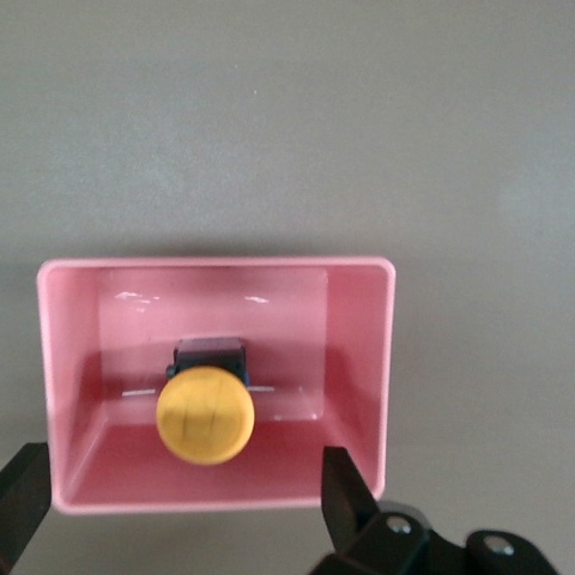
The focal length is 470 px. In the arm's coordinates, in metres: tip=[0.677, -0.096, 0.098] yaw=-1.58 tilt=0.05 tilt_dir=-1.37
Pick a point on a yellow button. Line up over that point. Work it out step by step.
Yellow button: at (206, 413)
Spot straight below the gripper: (190, 440)
Error right in the picture ≈ 0.006 m
Error up in the picture ≈ 0.010 m
Picture right, in the arm's axes = (cos(yaw), sin(yaw)) = (cos(-1.58), sin(-1.58)) = (-0.009, -1.000)
Picture up, in the arm's axes = (-sin(yaw), cos(yaw)) = (1.000, -0.009)
Move = error right × picture right + error up × picture up = 0.006 × (-0.009, -1.000) + 0.010 × (1.000, -0.009) = (0.010, -0.006) m
Goal = tip + move = (0.677, -0.096) + (0.010, -0.006) = (0.687, -0.102) m
Length of the move = √(0.010² + (-0.006)²) = 0.012 m
Lined up before the move (within 0.02 m)? 0.012 < 0.02, so yes
